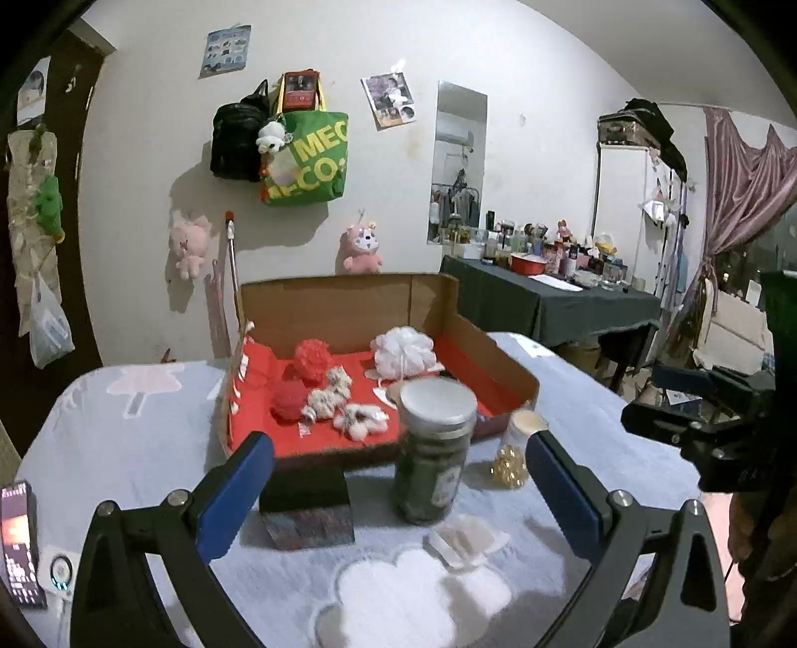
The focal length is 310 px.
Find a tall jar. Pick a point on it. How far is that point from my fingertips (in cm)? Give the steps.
Where the fingertips would meet: at (398, 425), depth ≈ 13.1 cm
Tall jar: at (433, 448), depth ≈ 20.3 cm
Forward = object depth - fingertip depth = 20.3 - 13.1 = 7.2 cm
Right of the fingertips ≈ 2.4 cm
Down from the fingertips ≈ 3.7 cm
Straight-line distance = √(forward² + right² + down²) = √(7.2² + 2.4² + 3.7²) = 8.4 cm
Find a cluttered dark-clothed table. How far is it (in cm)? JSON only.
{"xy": [548, 298], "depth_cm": 92.4}
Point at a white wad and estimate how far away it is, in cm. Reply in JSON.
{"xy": [465, 540], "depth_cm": 21.3}
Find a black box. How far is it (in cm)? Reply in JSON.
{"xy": [304, 504], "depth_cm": 18.8}
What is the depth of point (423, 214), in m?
1.355
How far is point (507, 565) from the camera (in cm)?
20.0
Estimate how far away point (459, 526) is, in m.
0.233
